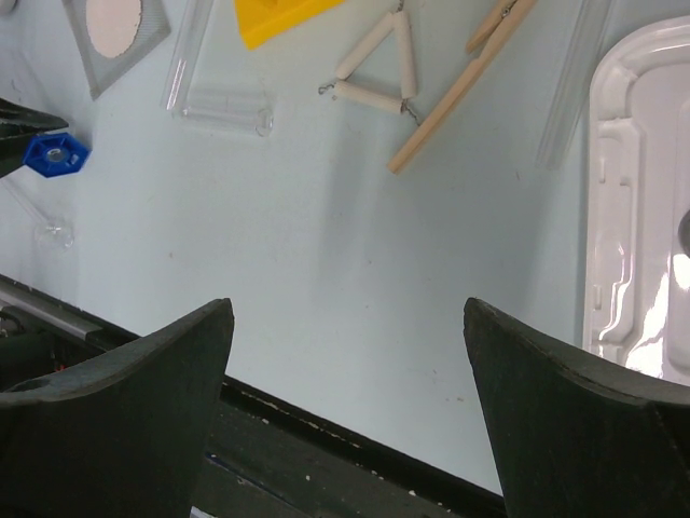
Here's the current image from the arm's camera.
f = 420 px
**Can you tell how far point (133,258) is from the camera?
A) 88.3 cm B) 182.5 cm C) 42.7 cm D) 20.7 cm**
C

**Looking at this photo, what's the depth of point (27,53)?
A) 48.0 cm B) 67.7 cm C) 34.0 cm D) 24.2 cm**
A

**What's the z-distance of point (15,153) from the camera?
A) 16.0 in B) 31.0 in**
A

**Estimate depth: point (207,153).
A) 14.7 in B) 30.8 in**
A

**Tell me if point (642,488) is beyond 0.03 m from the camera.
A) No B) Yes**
B

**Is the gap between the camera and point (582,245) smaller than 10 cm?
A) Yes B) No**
B

